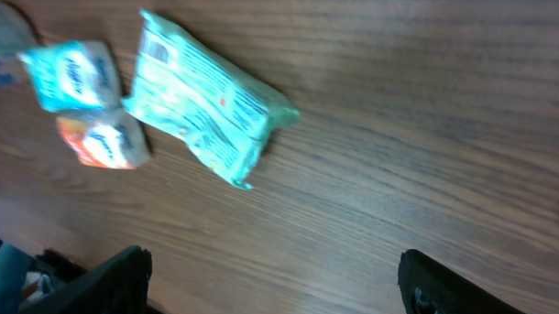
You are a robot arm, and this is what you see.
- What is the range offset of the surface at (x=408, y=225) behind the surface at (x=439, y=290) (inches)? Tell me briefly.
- Looks like 4.9 inches.
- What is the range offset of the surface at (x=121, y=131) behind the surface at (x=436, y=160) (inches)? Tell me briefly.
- Looks like 2.6 inches.
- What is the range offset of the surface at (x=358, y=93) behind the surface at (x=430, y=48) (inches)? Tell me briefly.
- Looks like 1.0 inches.
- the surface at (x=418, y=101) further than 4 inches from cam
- Yes.
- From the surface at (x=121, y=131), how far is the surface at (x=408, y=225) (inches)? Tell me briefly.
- 8.9 inches
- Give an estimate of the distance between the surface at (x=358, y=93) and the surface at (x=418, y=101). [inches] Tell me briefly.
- About 1.3 inches.
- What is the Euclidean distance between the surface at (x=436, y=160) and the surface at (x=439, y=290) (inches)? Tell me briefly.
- Roughly 4.5 inches in a straight line.
